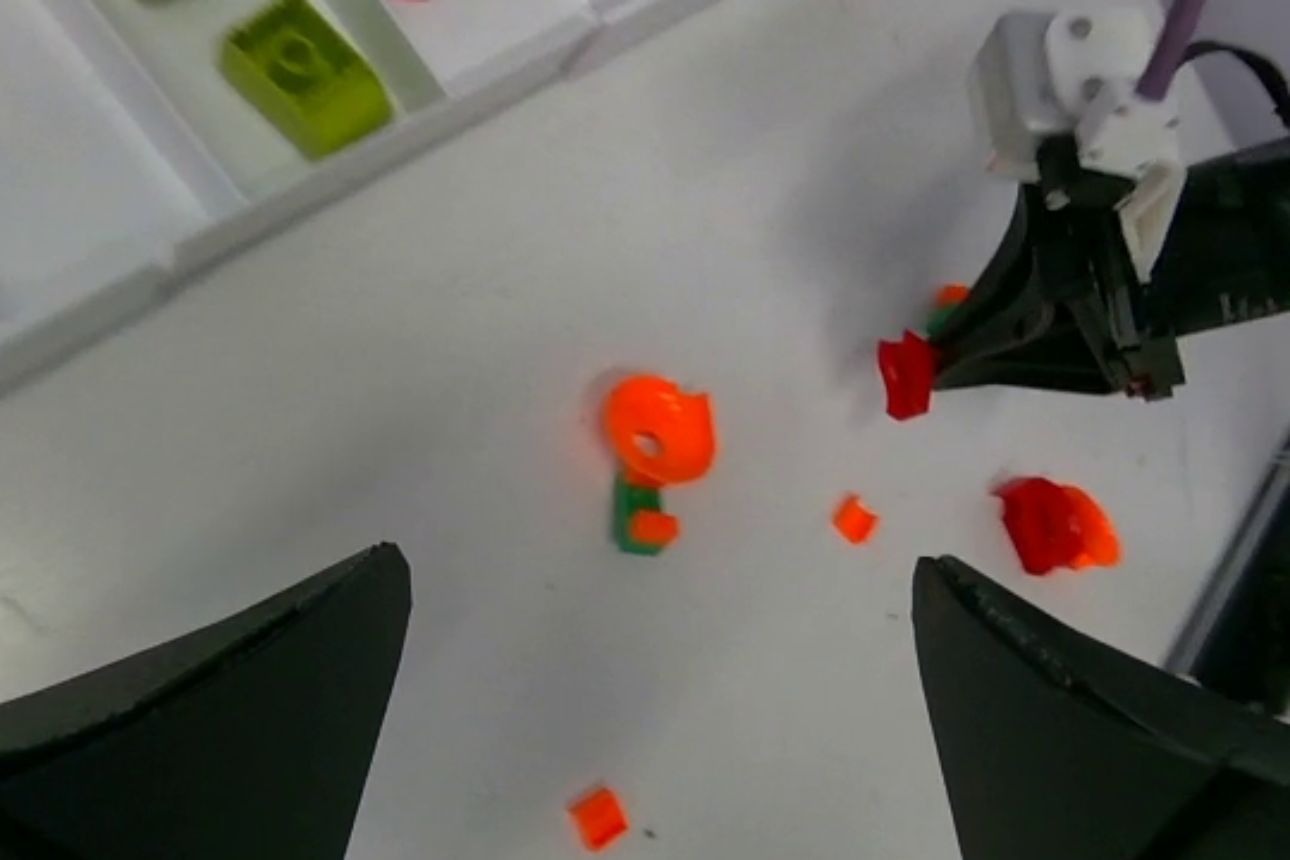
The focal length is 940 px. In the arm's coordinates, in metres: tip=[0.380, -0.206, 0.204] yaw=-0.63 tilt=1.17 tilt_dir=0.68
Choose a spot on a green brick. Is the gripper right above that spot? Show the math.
Green brick: at (285, 58)
Spot straight below the gripper: (373, 614)
Offset right in the picture ≈ -0.050 m
Offset up in the picture ≈ 0.176 m
Picture right, in the arm's axes = (cos(yaw), sin(yaw)) = (cos(-0.63), sin(-0.63)) = (0.808, -0.589)
Picture up, in the arm's axes = (-sin(yaw), cos(yaw)) = (0.589, 0.808)
Move = offset right * picture right + offset up * picture up = -0.050 * (0.808, -0.589) + 0.176 * (0.589, 0.808) = (0.063, 0.172) m
Goal = tip + move = (0.380, -0.206) + (0.063, 0.172) = (0.443, -0.034) m
Length of the move = sqrt(0.063^2 + 0.172^2) = 0.183 m
Lined up (within 0.02 m)? 0.183 >= 0.02, so no
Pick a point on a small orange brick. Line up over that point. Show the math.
Small orange brick: at (598, 820)
Spot straight below the gripper: (373, 614)
Offset right in the picture ≈ 0.085 m
Offset up in the picture ≈ -0.071 m
Picture right, in the arm's axes = (cos(yaw), sin(yaw)) = (cos(-0.63), sin(-0.63)) = (0.808, -0.589)
Picture up, in the arm's axes = (-sin(yaw), cos(yaw)) = (0.589, 0.808)
Move = offset right * picture right + offset up * picture up = 0.085 * (0.808, -0.589) + (-0.071) * (0.589, 0.808) = (0.027, -0.107) m
Goal = tip + move = (0.380, -0.206) + (0.027, -0.107) = (0.407, -0.313) m
Length of the move = sqrt(0.027^2 + (-0.107)^2) = 0.110 m
Lined up before the move (within 0.02 m)? 0.110 >= 0.02, so no
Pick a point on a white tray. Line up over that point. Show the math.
White tray: at (106, 166)
Spot straight below the gripper: (373, 614)
Offset right in the picture ≈ -0.095 m
Offset up in the picture ≈ 0.131 m
Picture right, in the arm's axes = (cos(yaw), sin(yaw)) = (cos(-0.63), sin(-0.63)) = (0.808, -0.589)
Picture up, in the arm's axes = (-sin(yaw), cos(yaw)) = (0.589, 0.808)
Move = offset right * picture right + offset up * picture up = -0.095 * (0.808, -0.589) + 0.131 * (0.589, 0.808) = (0.000, 0.162) m
Goal = tip + move = (0.380, -0.206) + (0.000, 0.162) = (0.380, -0.044) m
Length of the move = sqrt(0.000^2 + 0.162^2) = 0.162 m
Lined up before the move (within 0.02 m)? 0.162 >= 0.02, so no
